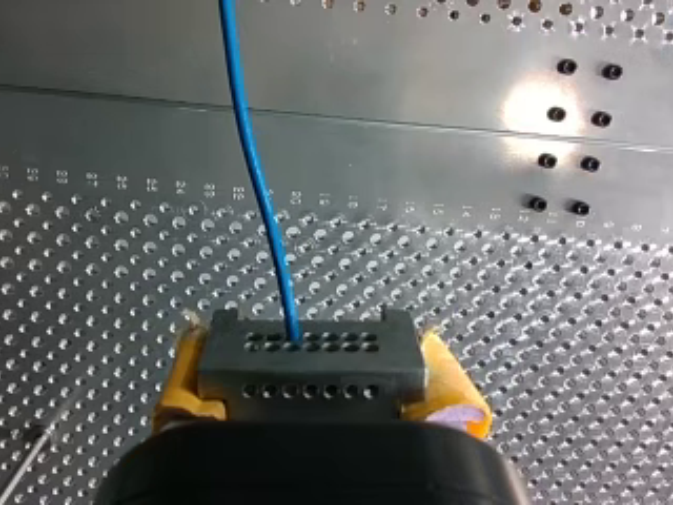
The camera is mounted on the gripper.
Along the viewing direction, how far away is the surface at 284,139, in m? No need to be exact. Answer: Around 0.43 m.
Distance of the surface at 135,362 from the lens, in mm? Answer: Around 469 mm.
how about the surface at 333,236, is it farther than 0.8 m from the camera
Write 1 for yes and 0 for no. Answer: 0
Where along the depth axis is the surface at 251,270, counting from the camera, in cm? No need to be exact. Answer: Around 45 cm.
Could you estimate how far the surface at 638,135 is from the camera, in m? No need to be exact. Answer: Around 0.44 m.
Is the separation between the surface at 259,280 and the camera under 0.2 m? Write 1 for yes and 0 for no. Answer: 0
